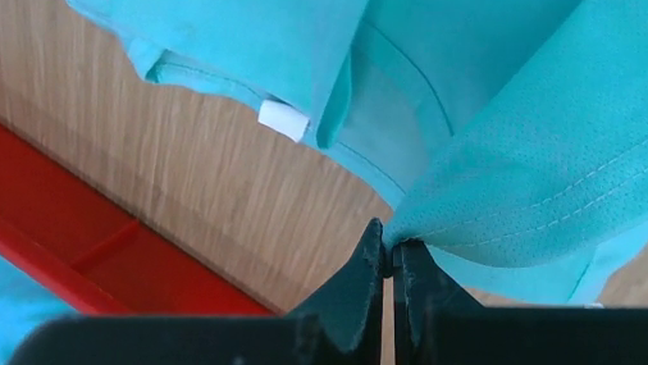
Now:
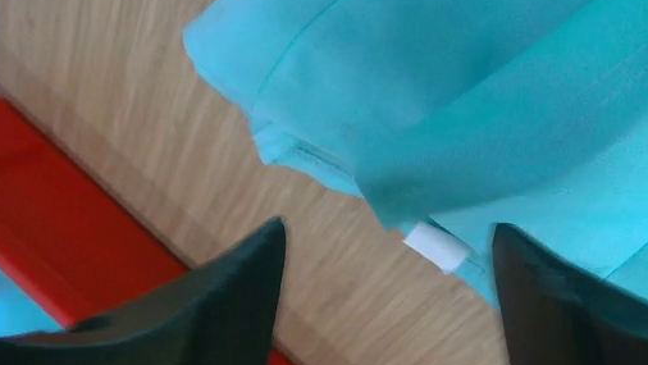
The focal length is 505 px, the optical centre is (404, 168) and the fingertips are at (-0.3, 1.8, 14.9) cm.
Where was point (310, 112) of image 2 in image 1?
[158, 18]
